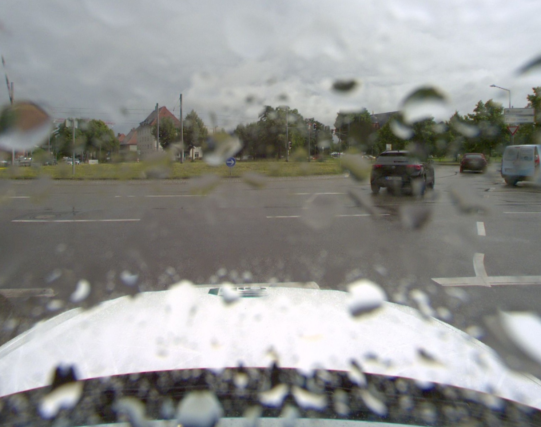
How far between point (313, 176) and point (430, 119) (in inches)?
1944

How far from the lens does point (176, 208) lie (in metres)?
9.37

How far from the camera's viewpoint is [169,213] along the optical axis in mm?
8774

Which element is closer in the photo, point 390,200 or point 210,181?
point 390,200

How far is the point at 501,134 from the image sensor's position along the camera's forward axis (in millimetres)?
50437

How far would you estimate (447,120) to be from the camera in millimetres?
65495

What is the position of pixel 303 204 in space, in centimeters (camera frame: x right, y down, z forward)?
(91, -30, 1070)

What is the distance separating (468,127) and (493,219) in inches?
1992

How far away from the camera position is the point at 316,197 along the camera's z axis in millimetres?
11666

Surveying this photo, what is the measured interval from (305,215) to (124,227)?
413 cm

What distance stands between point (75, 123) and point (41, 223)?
1378cm

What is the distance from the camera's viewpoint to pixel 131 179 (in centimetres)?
1752

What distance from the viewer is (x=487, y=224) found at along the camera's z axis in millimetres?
7886

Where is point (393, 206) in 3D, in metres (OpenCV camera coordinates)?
(3.31, -0.23, 10.23)

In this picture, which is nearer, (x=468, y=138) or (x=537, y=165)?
(x=537, y=165)

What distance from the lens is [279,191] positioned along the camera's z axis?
13.2 m

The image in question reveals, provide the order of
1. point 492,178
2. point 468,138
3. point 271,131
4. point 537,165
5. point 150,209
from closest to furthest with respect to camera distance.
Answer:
1. point 150,209
2. point 537,165
3. point 492,178
4. point 468,138
5. point 271,131

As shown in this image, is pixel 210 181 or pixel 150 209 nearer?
pixel 150 209

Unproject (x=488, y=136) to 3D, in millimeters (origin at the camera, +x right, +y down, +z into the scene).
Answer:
(29483, -10682, 50925)

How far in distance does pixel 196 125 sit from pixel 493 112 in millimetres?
53944

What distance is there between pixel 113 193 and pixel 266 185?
6180mm

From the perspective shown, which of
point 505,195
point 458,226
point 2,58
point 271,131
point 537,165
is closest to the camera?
point 2,58

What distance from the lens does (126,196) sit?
466 inches
